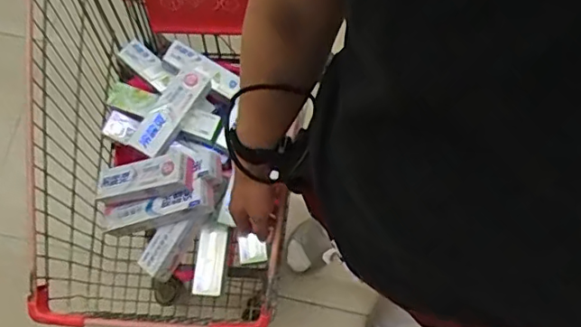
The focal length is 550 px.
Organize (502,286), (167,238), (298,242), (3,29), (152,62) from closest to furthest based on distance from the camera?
(502,286), (167,238), (152,62), (298,242), (3,29)

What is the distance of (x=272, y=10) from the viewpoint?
1.619ft

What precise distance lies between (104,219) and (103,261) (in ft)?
0.266

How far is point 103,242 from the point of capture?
1063 mm

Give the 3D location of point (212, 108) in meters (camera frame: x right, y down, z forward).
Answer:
(-0.161, -0.112, 1.143)

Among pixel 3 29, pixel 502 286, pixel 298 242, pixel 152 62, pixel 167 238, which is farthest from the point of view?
pixel 3 29

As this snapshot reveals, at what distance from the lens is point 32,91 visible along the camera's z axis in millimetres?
857

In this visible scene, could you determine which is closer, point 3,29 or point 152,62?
point 152,62

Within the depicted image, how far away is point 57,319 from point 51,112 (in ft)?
1.104

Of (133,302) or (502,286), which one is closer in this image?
(502,286)

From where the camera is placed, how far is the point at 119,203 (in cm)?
106.7

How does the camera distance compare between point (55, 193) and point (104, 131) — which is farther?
point (104, 131)

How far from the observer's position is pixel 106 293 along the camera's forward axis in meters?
1.046

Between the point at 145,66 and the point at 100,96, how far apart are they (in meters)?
0.119

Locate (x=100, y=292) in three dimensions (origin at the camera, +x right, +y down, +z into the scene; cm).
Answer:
(-35.6, 24.1, 103.9)

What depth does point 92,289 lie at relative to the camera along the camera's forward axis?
1.025 meters

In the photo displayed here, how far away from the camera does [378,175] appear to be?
38.6 centimetres

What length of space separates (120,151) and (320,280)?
2.240 ft

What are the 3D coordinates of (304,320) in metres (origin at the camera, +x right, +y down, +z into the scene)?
(0.036, 0.405, 1.436)

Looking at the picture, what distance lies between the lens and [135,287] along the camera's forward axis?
1071 millimetres

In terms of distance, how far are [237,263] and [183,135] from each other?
273 millimetres

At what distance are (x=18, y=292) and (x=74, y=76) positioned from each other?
2.486 feet

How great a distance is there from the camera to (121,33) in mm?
1240
